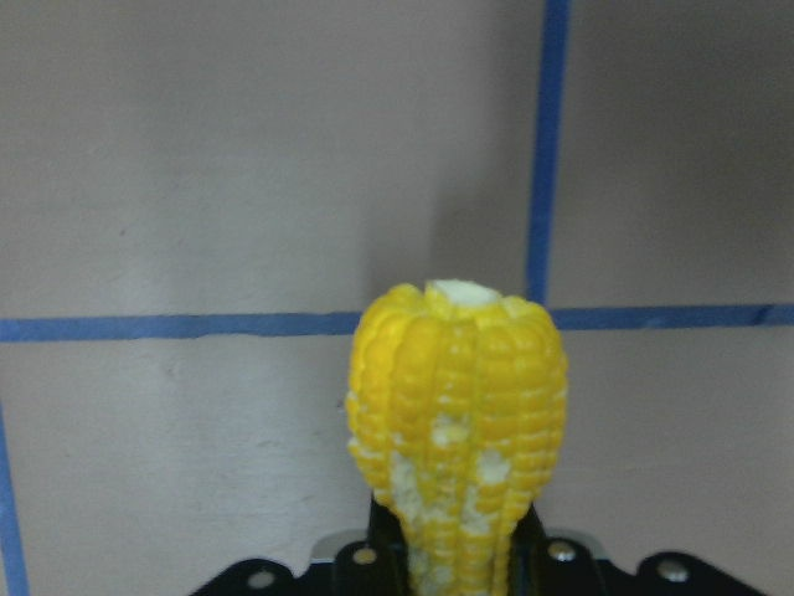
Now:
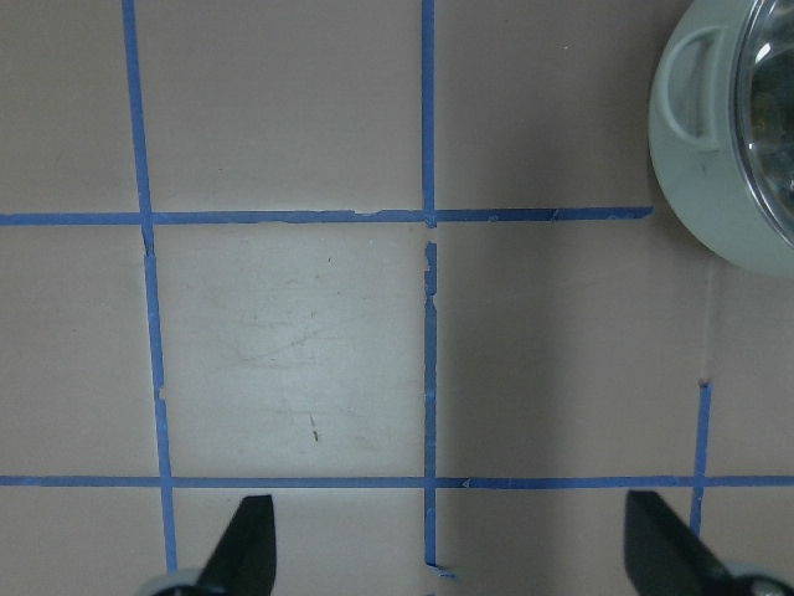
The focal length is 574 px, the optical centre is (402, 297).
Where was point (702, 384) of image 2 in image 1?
out of view
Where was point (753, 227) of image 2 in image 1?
out of view
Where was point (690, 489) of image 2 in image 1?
out of view
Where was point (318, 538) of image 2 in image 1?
out of view
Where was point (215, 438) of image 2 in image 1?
out of view
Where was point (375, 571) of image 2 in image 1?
out of view
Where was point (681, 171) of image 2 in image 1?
out of view
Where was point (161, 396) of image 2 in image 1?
out of view
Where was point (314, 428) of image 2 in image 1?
out of view
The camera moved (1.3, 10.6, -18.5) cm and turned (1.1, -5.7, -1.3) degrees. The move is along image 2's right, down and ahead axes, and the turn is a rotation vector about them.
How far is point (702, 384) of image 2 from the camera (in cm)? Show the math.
Match in image 1: out of view, so can't triangulate
Depth ≈ 49.8 cm
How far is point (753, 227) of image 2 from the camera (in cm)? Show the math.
Match in image 1: out of view, so can't triangulate
Depth ≈ 37.0 cm
